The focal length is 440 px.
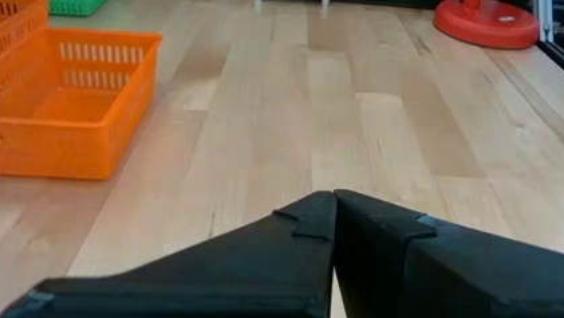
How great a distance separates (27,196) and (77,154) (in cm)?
5.1

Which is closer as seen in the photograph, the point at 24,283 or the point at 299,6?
the point at 24,283

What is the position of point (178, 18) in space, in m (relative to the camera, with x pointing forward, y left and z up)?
(0.643, 0.154, 0.211)

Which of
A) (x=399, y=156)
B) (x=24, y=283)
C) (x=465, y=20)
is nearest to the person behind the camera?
(x=24, y=283)

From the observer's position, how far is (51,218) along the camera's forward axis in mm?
322

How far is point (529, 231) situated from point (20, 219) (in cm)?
38.0

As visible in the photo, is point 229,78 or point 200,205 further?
point 229,78

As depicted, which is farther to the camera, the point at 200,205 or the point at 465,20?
the point at 465,20

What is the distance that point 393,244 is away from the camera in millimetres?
64

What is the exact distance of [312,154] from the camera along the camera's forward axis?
0.39 metres

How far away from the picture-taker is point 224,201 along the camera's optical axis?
34.3cm

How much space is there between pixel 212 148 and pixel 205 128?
0.107 ft

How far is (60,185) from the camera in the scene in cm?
34.7

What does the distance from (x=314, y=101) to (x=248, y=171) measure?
0.434 feet

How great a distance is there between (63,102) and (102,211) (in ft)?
0.54

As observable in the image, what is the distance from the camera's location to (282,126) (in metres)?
0.43

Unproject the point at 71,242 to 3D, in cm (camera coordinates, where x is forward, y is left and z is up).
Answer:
(30.8, 14.6, -5.8)

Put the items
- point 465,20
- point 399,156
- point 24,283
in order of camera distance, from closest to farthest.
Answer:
point 24,283 → point 399,156 → point 465,20

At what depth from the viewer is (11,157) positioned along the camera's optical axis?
33.5 centimetres

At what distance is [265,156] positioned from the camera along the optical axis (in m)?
0.39

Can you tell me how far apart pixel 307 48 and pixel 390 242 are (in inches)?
21.03

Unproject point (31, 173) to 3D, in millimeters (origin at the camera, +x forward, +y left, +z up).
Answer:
(348, 198, -11)

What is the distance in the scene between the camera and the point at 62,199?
336mm
